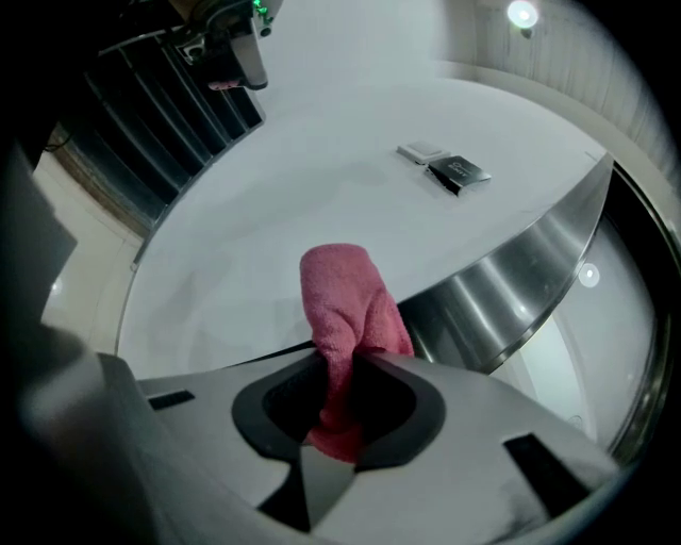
Where along the depth axis is the spot at pixel <472, 157>, counting from the camera in mm?
249 millimetres.

Which has the larger distance to the camera, the cloth @ <347, 309> or the spot at pixel <352, 187>?
The spot at pixel <352, 187>.

Tell me the distance from the camera to the spot at pixel <269, 330>. (in mm)
189 millimetres.

